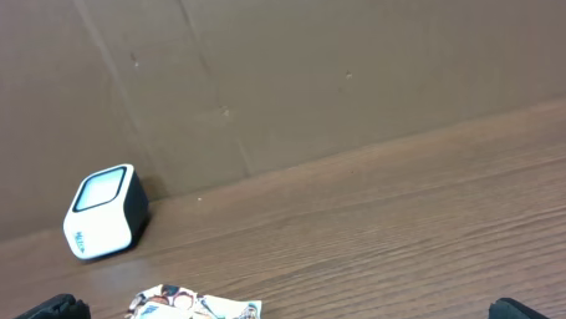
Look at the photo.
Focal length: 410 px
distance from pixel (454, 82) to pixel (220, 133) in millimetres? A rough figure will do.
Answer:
distance from pixel (454, 82) to pixel (220, 133) is roughly 358 millimeters
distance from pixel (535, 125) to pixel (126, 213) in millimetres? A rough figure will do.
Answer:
distance from pixel (535, 125) to pixel (126, 213) is roughly 560 millimeters
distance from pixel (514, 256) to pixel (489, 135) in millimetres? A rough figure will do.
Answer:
distance from pixel (514, 256) to pixel (489, 135) is roughly 246 millimeters
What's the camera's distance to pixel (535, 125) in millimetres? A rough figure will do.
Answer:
The depth of pixel (535, 125) is 519 millimeters.
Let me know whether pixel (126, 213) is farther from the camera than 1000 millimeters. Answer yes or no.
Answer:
No.
